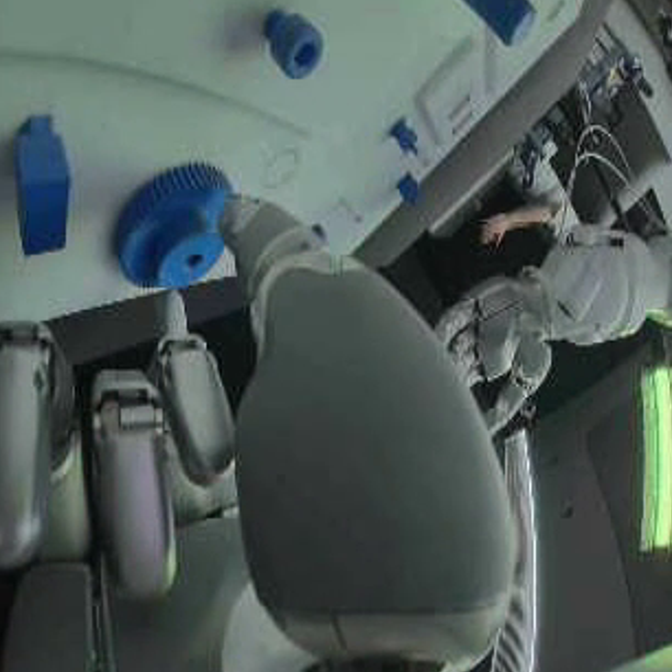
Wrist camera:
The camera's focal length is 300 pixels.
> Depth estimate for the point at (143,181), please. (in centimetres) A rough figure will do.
About 9 centimetres.
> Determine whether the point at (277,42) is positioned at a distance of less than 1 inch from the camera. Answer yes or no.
No.
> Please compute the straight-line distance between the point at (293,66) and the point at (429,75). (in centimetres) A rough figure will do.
About 15 centimetres.
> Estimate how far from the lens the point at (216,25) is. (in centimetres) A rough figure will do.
About 6 centimetres.
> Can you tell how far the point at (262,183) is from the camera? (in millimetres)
About 155 millimetres.
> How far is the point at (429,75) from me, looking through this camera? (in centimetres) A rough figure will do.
About 17 centimetres.
